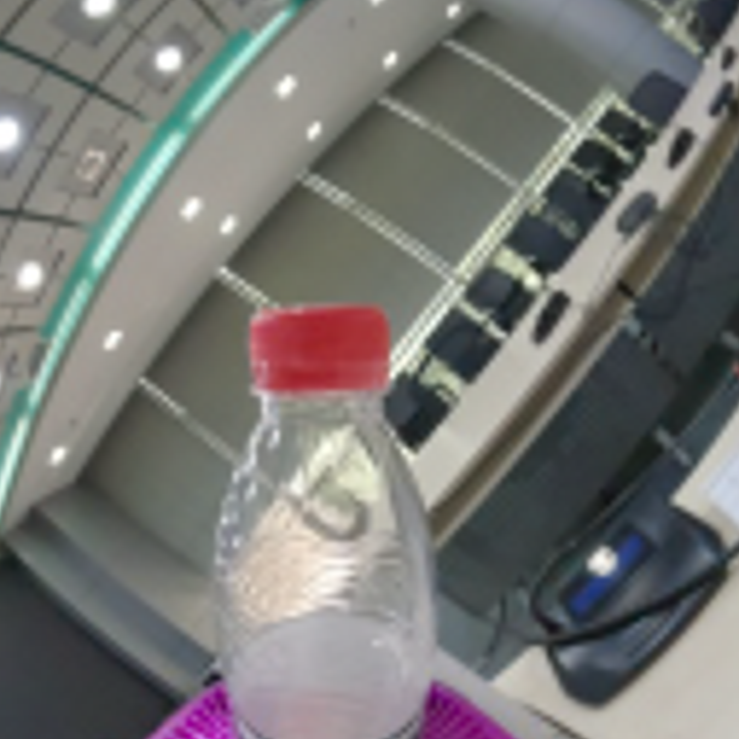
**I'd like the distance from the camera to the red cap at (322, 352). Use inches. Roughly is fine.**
3 inches

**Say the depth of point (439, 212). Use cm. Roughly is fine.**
526 centimetres

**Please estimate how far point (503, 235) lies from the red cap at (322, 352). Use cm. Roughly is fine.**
556 centimetres

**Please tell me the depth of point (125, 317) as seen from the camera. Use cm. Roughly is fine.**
383 centimetres

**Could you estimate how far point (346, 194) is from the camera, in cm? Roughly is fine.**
526 centimetres

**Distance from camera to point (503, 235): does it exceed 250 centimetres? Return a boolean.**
True

